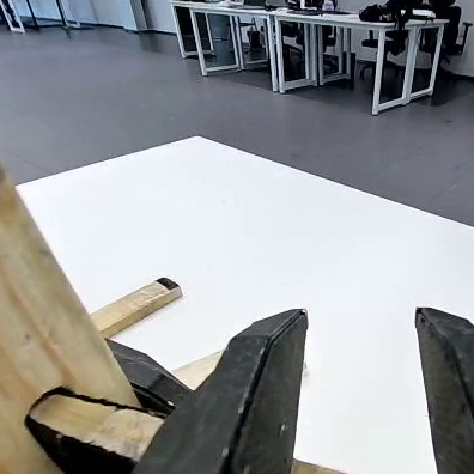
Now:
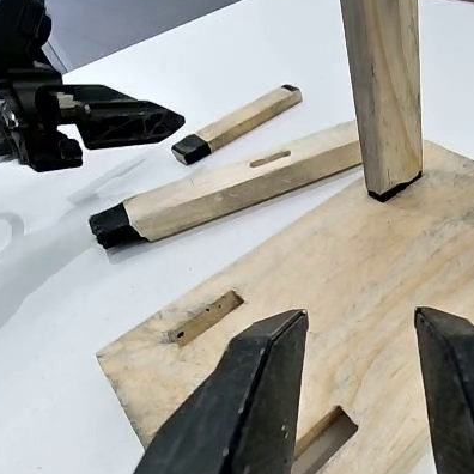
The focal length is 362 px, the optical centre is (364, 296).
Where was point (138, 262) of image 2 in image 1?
out of view
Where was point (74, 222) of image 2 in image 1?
out of view
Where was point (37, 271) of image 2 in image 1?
out of view
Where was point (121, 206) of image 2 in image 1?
out of view
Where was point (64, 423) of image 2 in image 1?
out of view
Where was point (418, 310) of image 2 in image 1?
on the gripper
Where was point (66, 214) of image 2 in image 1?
out of view
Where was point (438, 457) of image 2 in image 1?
on the gripper
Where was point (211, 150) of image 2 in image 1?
hidden
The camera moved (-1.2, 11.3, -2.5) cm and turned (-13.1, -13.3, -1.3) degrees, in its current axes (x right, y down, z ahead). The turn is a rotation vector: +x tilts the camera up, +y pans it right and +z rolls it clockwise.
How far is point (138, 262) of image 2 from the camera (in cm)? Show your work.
Same point in image 1: out of view, so can't triangulate
Depth by eye ~ 25.6 cm
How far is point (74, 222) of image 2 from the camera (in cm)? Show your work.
Same point in image 1: out of view, so can't triangulate
Depth by eye ~ 29.5 cm
